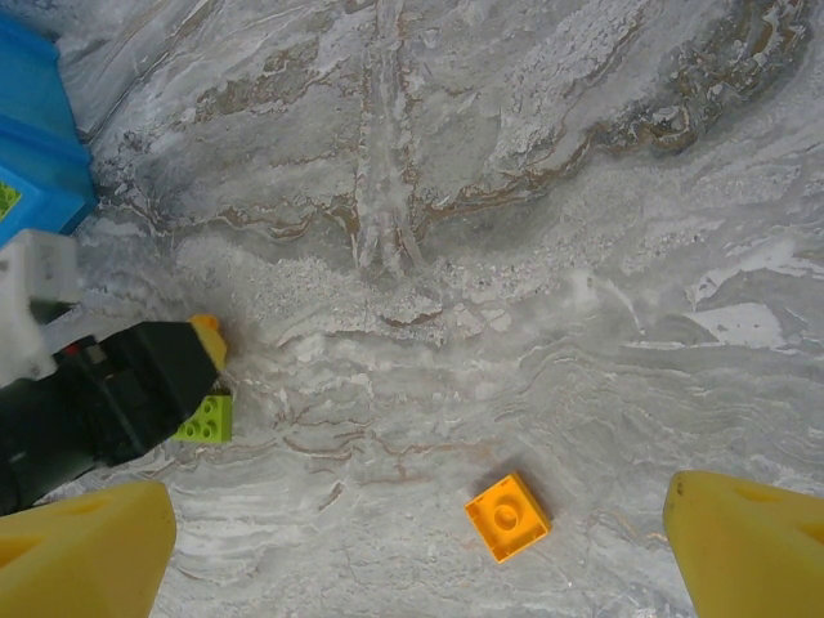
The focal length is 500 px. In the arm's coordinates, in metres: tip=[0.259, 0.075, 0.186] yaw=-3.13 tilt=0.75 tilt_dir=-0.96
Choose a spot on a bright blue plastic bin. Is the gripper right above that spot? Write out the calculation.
Bright blue plastic bin: at (46, 189)
Going straight down, the gripper lands at: (584, 428)
Offset right in the image ~ -0.376 m
Offset up in the image ~ 0.179 m
Image right, in the arm's axes = (cos(yaw), sin(yaw)) = (cos(-3.13), sin(-3.13)) = (-1.000, -0.012)
Image up, in the arm's axes = (-sin(yaw), cos(yaw)) = (0.012, -1.000)
Move = offset right * image right + offset up * image up = -0.376 * (-1.000, -0.012) + 0.179 * (0.012, -1.000) = (0.378, -0.174) m
Goal = tip + move = (0.259, 0.075) + (0.378, -0.174) = (0.637, -0.099) m
Length of the move = sqrt(0.378**2 + (-0.174)**2) = 0.416 m
Lined up (within 0.02 m)? 0.416 >= 0.02, so no
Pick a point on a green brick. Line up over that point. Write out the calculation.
Green brick: at (210, 425)
Going straight down, the gripper lands at: (584, 428)
Offset right in the image ~ -0.239 m
Offset up in the image ~ 0.000 m
Image right, in the arm's axes = (cos(yaw), sin(yaw)) = (cos(-3.13), sin(-3.13)) = (-1.000, -0.012)
Image up, in the arm's axes = (-sin(yaw), cos(yaw)) = (0.012, -1.000)
Move = offset right * image right + offset up * image up = -0.239 * (-1.000, -0.012) + 0.000 * (0.012, -1.000) = (0.239, 0.003) m
Goal = tip + move = (0.259, 0.075) + (0.239, 0.003) = (0.498, 0.078) m
Length of the move = sqrt(0.239**2 + 0.003**2) = 0.239 m
Lined up before moving (within 0.02 m)? 0.239 >= 0.02, so no
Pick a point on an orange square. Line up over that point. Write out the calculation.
Orange square: at (507, 518)
Going straight down, the gripper lands at: (584, 428)
Offset right in the image ~ -0.039 m
Offset up in the image ~ -0.044 m
Image right, in the arm's axes = (cos(yaw), sin(yaw)) = (cos(-3.13), sin(-3.13)) = (-1.000, -0.012)
Image up, in the arm's axes = (-sin(yaw), cos(yaw)) = (0.012, -1.000)
Move = offset right * image right + offset up * image up = -0.039 * (-1.000, -0.012) + (-0.044) * (0.012, -1.000) = (0.038, 0.044) m
Goal = tip + move = (0.259, 0.075) + (0.038, 0.044) = (0.297, 0.119) m
Length of the move = sqrt(0.038**2 + 0.044**2) = 0.058 m
Lined up before moving (within 0.02 m)? 0.058 >= 0.02, so no
